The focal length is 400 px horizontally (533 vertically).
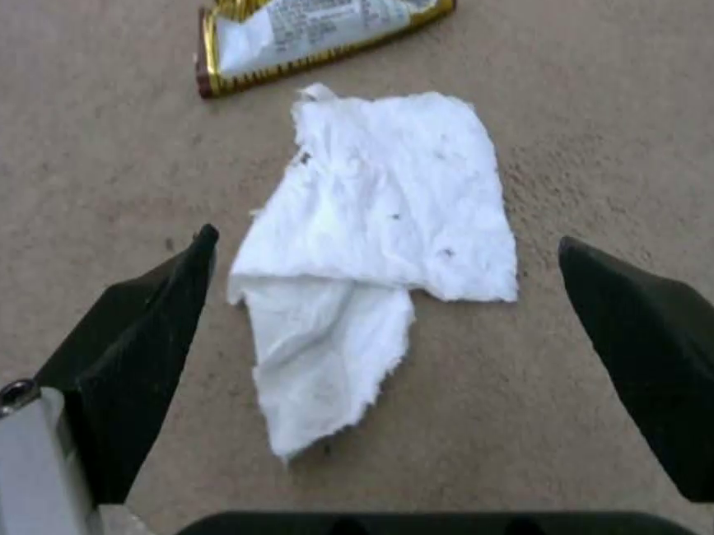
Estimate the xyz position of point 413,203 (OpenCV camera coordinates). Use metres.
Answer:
(0.028, -0.024, 0.204)

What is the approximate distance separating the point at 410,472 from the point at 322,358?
0.046m

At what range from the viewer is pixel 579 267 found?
0.109 m

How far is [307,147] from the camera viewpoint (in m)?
0.206

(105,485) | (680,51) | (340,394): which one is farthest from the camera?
(680,51)

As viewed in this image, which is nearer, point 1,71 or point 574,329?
point 574,329

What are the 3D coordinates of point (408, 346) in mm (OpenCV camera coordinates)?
(22, 25, 173)

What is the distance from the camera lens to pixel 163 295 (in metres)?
0.090

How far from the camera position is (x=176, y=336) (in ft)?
0.315

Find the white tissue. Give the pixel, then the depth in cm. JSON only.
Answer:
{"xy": [375, 248], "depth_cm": 18.5}

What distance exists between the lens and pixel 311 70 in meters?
0.253

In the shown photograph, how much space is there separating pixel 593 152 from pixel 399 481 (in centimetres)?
18.0

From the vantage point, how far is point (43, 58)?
0.236 metres

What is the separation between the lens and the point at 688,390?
0.076 m

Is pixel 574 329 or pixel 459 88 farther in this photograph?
pixel 459 88

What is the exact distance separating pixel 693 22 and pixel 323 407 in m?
0.347

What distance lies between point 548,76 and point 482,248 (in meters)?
0.124

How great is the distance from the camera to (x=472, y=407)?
16.2 centimetres
